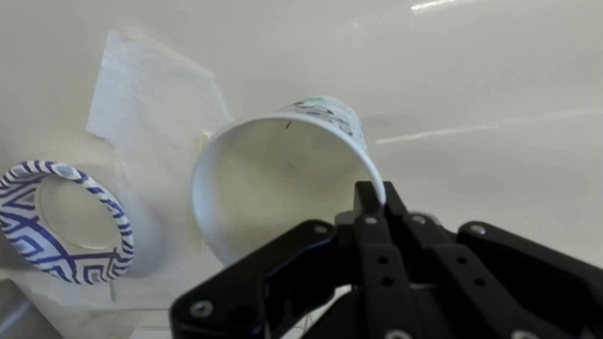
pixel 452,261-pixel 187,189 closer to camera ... Pixel 452,261
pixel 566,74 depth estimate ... 26.7 centimetres
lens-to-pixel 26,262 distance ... 46.2 centimetres
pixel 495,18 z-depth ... 25.9 centimetres
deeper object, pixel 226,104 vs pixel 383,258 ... Pixel 226,104
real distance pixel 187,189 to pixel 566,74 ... 34.9 centimetres
